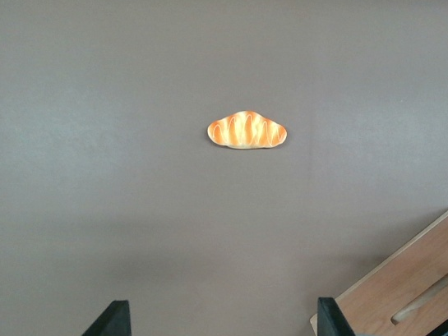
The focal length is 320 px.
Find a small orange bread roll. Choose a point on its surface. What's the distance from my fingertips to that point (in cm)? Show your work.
Where the fingertips would meet: at (222, 289), depth ≈ 16.3 cm
Small orange bread roll: at (247, 131), depth ≈ 52.8 cm
Forward = object depth - fingertip depth = 52.8 - 16.3 = 36.5 cm
Right of the fingertips ≈ 1.4 cm
Down from the fingertips ≈ -14.5 cm
Distance = √(forward² + right² + down²) = √(36.5² + 1.4² + (-14.5)²) = 39.3 cm
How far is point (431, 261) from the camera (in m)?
0.47
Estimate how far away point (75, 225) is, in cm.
56.7
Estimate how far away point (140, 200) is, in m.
0.56
